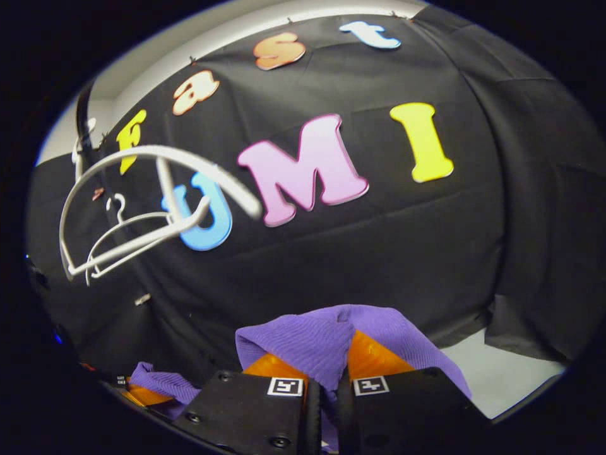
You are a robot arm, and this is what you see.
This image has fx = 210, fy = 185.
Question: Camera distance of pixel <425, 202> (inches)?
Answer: 19.9 inches

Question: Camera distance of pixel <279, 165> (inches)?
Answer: 21.9 inches

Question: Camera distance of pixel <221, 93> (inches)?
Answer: 21.1 inches

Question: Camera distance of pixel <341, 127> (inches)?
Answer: 19.6 inches

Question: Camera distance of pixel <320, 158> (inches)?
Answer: 20.9 inches

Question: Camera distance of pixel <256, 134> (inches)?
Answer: 21.7 inches

